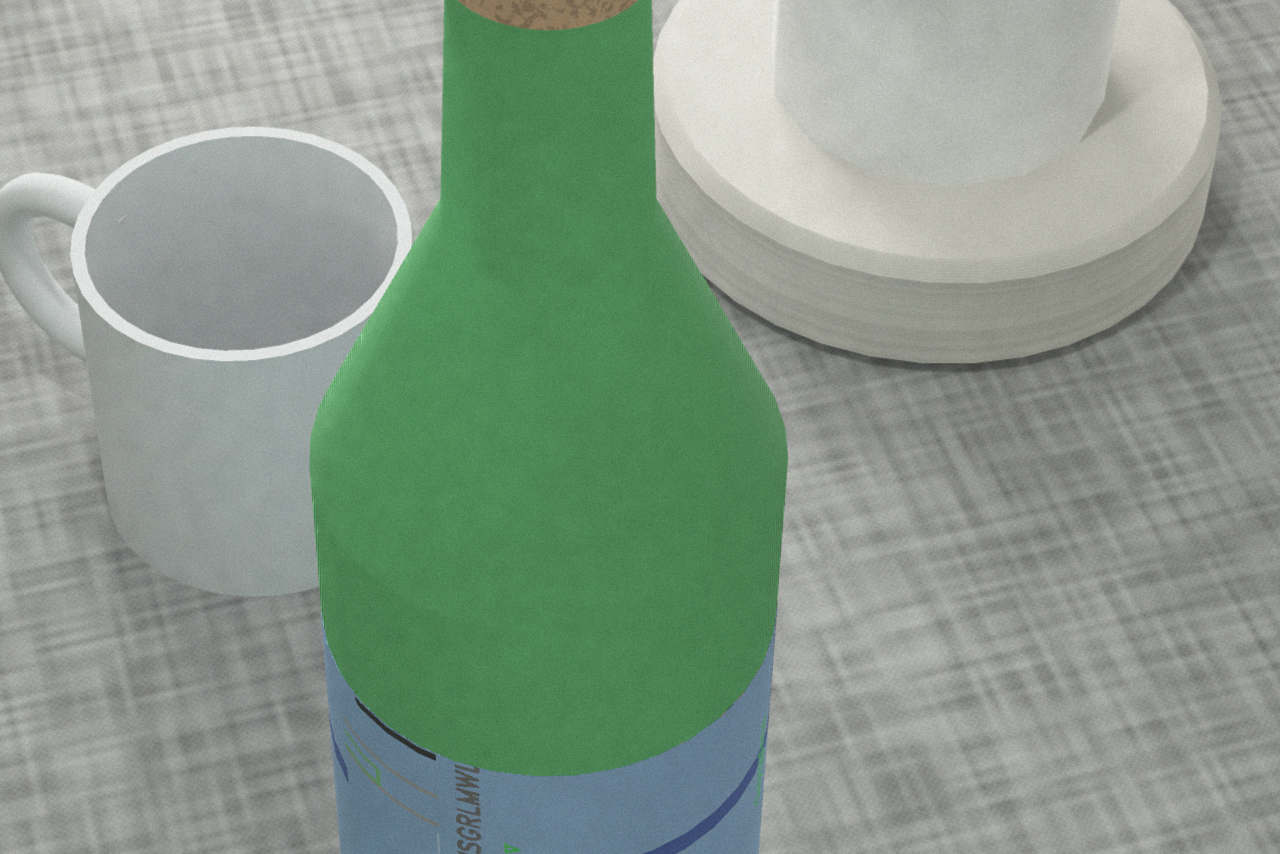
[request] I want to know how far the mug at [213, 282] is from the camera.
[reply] Roughly 75.9cm.
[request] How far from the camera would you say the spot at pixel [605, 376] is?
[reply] Roughly 47.5cm.
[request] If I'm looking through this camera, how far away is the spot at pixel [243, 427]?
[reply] Roughly 69.6cm.
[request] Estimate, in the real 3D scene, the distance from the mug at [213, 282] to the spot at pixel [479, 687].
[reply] Roughly 27.8cm.
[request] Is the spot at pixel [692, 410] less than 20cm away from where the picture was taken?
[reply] No.
